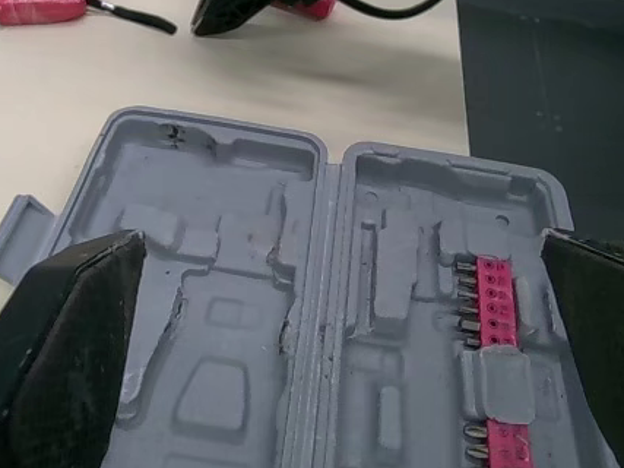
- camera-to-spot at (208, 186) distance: 0.297 metres
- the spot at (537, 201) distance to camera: 0.300 metres
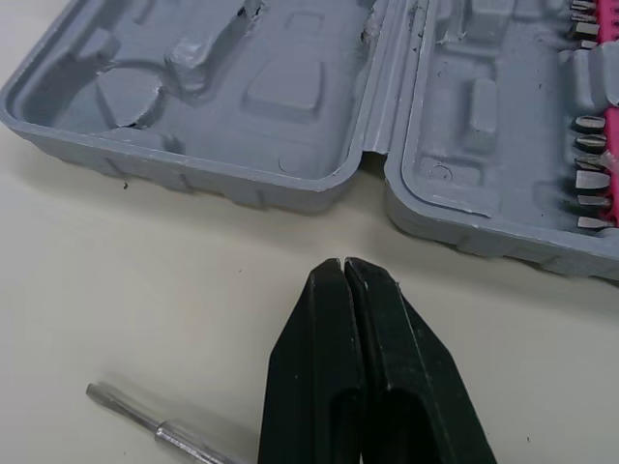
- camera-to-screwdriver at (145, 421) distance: 0.105 metres
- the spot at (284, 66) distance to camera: 0.159 metres
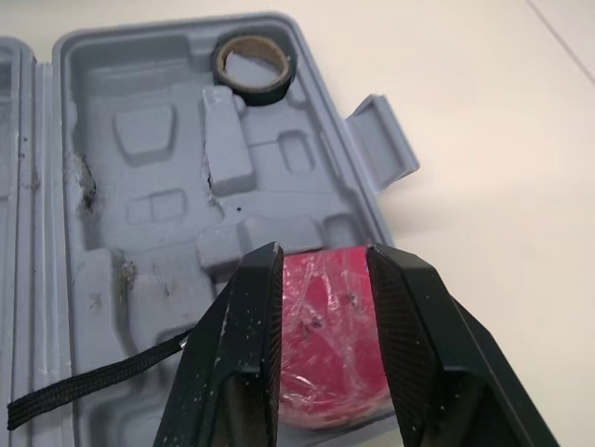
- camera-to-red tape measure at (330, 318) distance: 0.116 metres
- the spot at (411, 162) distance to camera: 0.140 metres
